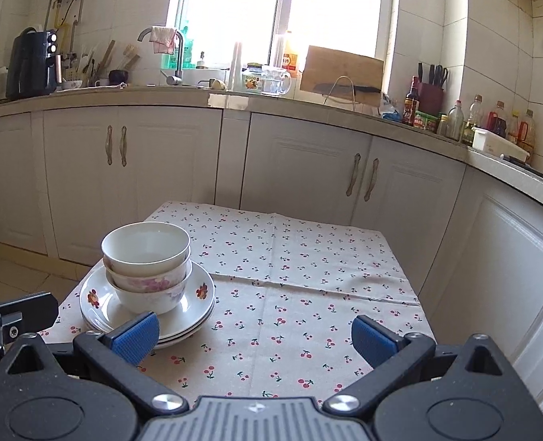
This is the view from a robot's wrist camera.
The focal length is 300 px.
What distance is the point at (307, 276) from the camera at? 503 millimetres.
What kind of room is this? It is a kitchen.
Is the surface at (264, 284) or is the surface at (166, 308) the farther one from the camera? The surface at (264, 284).
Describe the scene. A stack of bowls sits on white plates on a table with a small floral pattern. Behind it, pale cabinets run beneath a long counter holding bottles, utensils and a cutting board near a window. Dark gripper parts are visible at the bottom of the view.
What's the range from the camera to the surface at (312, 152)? 892 millimetres.
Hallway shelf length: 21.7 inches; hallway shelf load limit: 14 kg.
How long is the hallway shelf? The hallway shelf is 21.7 inches long.
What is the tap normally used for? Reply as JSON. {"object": "tap", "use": "running water for washing or filling things"}
